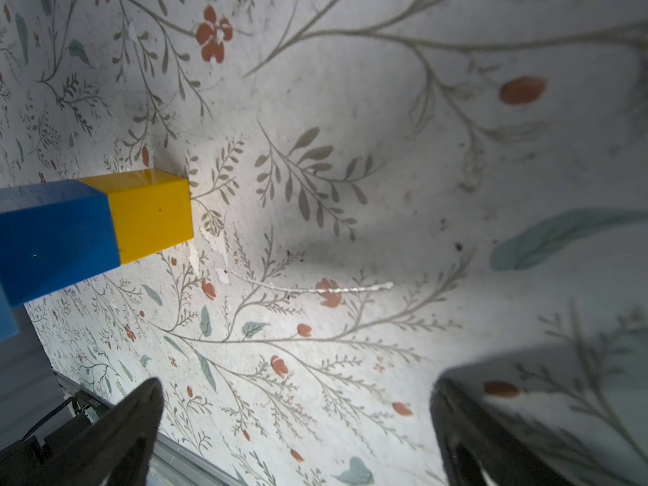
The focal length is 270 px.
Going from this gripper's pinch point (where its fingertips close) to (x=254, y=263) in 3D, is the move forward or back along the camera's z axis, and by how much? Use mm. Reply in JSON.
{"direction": "forward", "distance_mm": 32}

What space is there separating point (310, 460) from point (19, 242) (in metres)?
0.164

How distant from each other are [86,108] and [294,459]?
0.244m

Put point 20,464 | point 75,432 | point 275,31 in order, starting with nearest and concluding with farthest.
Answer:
point 275,31, point 20,464, point 75,432

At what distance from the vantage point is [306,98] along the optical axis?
0.299ft

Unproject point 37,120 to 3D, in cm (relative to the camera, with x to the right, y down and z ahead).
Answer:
(-24.8, -9.9, 21.1)

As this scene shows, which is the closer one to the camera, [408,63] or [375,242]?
[408,63]

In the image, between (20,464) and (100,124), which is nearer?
(100,124)

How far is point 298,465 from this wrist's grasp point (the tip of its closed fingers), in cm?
9.8

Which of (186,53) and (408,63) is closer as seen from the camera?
(408,63)

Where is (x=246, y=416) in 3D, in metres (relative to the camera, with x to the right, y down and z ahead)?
(-0.051, 0.105, 0.175)

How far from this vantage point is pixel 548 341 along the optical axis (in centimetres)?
8.0

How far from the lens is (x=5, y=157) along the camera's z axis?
29.2 centimetres

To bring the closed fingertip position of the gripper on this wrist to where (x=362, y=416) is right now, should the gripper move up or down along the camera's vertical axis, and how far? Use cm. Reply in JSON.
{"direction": "down", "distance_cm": 2.2}

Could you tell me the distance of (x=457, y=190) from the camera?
0.258ft

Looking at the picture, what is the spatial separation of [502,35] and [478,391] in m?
0.093

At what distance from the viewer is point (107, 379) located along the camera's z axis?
1.086 feet

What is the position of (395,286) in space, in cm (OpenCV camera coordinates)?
(2.4, 1.4, 9.6)

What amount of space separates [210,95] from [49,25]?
15.7cm

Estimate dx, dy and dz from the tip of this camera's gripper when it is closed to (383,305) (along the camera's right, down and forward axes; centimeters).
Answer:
(2.9, -2.8, 0.5)

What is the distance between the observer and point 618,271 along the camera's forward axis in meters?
0.068

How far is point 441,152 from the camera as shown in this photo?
78 millimetres

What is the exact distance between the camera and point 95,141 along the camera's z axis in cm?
17.1

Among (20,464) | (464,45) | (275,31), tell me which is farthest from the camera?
(20,464)

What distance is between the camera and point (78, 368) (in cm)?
40.7

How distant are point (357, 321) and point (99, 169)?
0.203m

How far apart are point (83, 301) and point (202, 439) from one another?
0.685 ft
